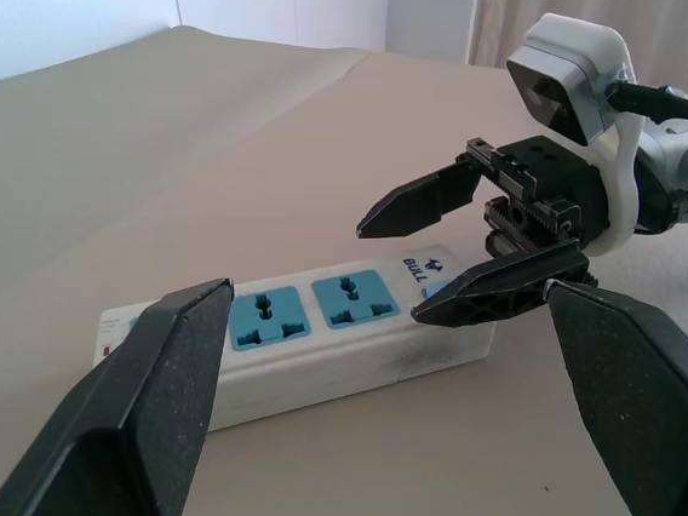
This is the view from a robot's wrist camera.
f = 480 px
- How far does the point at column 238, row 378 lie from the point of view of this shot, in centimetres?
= 19.6
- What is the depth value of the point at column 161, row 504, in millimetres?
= 67
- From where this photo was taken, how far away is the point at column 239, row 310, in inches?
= 8.7
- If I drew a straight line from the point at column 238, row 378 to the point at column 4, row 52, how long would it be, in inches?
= 24.8
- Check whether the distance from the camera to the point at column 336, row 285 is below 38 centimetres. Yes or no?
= Yes
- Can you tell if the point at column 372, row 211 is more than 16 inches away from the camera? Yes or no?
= No
